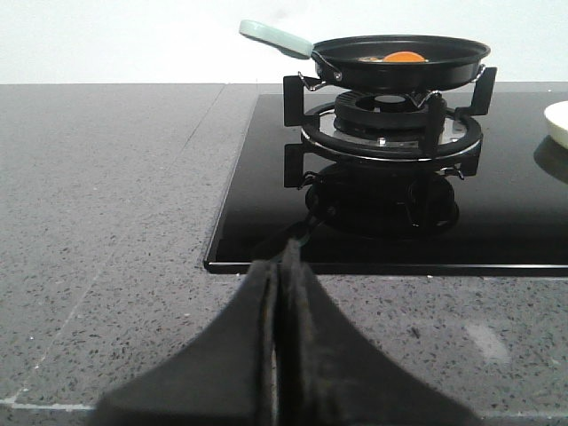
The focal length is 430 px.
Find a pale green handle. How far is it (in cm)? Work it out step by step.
Pixel: (276, 37)
Opposite edges: (240, 26), (311, 53)
Apparent size = sqrt((311 - 240)^2 + (53 - 26)^2) = 76 px
True size ≈ 6.2 cm
Distance from the camera = focal length * true size / apparent size = 430 * 6.2 / 76 = 35.1 cm
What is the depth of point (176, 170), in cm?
38.6
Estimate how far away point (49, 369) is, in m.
0.189
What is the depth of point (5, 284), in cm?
24.3
